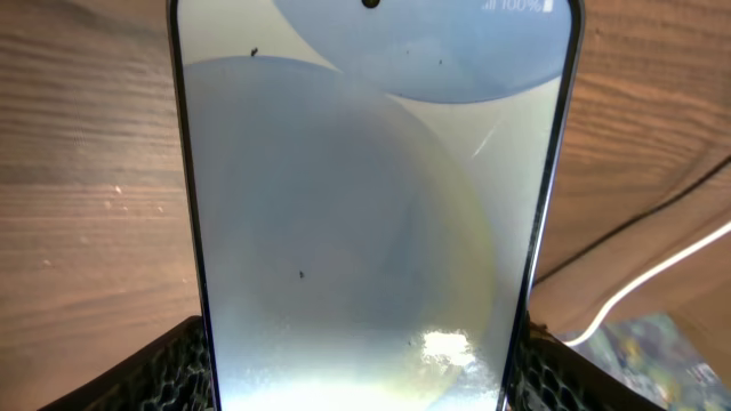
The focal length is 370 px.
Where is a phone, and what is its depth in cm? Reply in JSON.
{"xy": [371, 109], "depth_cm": 7.2}
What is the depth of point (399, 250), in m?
0.08
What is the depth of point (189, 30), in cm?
6.5
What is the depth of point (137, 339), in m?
0.26
